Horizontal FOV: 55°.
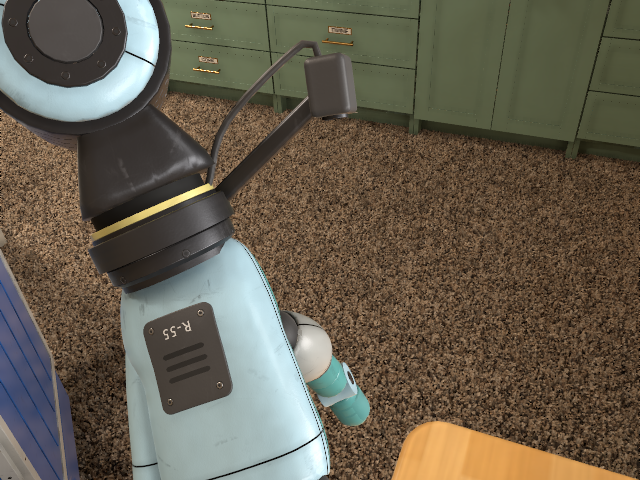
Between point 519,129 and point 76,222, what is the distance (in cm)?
162.4

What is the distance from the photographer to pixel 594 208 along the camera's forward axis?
6.708 feet

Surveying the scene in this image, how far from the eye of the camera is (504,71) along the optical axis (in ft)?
7.08

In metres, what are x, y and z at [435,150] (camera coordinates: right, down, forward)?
(0.447, -0.346, 2.369)

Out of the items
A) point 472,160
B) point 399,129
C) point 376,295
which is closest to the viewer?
point 376,295

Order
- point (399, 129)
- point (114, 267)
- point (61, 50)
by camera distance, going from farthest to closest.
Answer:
point (399, 129), point (114, 267), point (61, 50)

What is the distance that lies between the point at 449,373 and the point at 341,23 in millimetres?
1380

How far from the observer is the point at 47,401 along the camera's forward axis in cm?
121.7

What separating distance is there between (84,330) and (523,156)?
5.392ft

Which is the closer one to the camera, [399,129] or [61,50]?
[61,50]

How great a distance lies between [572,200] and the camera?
6.836 feet

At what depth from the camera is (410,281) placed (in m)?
1.82

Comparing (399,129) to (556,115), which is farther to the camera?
(399,129)

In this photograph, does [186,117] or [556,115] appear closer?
[556,115]

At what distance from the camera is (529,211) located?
205.3 centimetres

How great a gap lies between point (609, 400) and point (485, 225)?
0.71 metres

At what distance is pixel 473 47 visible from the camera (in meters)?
2.15

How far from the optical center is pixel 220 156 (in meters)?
2.40

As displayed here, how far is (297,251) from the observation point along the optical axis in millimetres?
1934

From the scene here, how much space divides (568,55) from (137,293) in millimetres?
2098

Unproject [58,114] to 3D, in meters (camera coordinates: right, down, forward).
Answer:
(-0.100, -0.048, 0.235)

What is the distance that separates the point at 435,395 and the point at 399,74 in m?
1.29

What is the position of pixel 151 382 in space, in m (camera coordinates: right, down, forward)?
(-0.072, 0.061, 0.262)
